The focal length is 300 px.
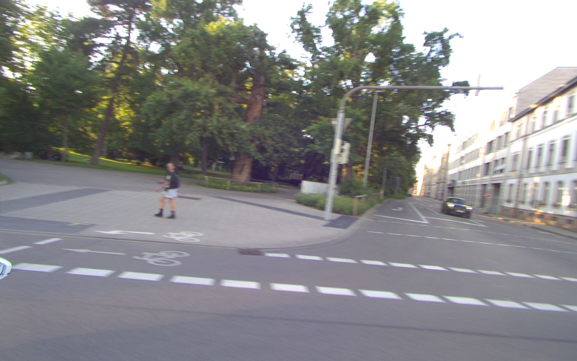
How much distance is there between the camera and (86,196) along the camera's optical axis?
412 inches

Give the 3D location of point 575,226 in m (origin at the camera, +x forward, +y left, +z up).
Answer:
(22.60, -21.75, -2.82)

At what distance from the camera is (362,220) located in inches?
549

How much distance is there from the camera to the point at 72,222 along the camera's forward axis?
274 inches

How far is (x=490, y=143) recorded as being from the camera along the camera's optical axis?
49.2 m

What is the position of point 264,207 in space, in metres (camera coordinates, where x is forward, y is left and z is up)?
(13.66, 1.18, -0.85)

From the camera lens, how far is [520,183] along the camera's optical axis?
3456 cm

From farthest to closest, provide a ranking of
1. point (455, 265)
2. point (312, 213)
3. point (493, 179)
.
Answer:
point (493, 179) → point (312, 213) → point (455, 265)

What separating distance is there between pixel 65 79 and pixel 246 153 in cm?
1794

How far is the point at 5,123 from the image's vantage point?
31.8 m

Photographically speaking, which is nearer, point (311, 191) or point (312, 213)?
point (312, 213)

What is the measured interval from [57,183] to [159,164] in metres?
45.1

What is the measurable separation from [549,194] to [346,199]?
2355 centimetres

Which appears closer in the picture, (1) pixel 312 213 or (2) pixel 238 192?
(1) pixel 312 213

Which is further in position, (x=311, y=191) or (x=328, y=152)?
(x=311, y=191)

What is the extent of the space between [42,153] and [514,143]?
57.2m

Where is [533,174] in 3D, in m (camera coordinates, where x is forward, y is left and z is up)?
(31.46, -25.87, 1.46)

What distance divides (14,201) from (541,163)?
39949mm

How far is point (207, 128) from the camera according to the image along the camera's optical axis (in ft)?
59.2

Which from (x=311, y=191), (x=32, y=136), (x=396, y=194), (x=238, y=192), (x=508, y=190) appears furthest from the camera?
(x=396, y=194)

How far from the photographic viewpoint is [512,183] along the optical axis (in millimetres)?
36769

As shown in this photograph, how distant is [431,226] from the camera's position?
14613 mm

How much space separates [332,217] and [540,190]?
92.1 ft
